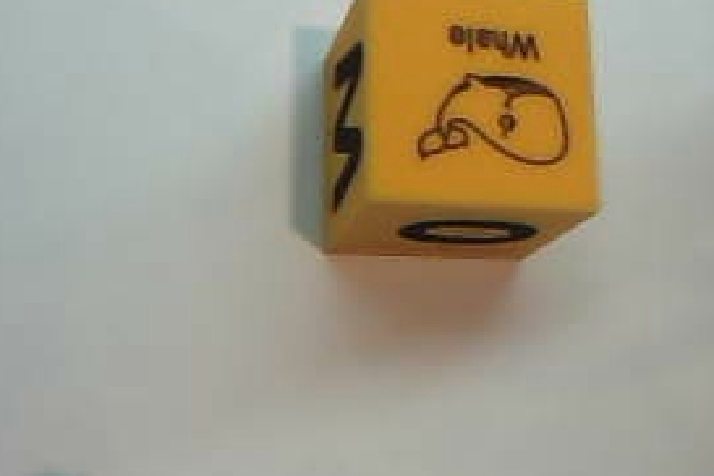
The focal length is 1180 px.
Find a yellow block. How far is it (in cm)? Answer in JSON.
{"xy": [459, 85], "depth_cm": 24.9}
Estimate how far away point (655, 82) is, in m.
0.325
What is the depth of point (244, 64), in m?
0.289
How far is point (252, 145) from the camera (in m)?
0.283
